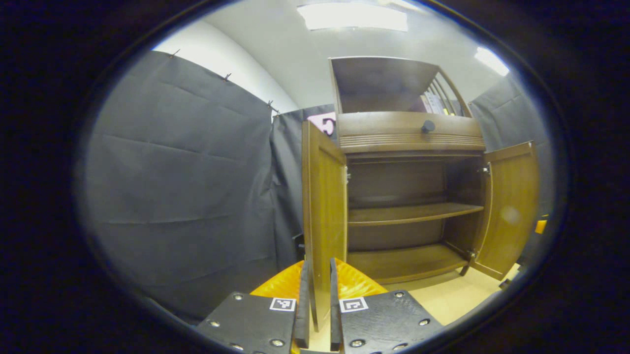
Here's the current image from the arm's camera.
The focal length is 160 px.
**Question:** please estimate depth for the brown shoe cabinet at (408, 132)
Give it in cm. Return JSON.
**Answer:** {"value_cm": 43.6}

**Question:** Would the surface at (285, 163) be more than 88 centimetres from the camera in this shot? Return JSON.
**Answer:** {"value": true}

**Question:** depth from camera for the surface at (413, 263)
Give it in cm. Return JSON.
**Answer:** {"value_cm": 53.4}

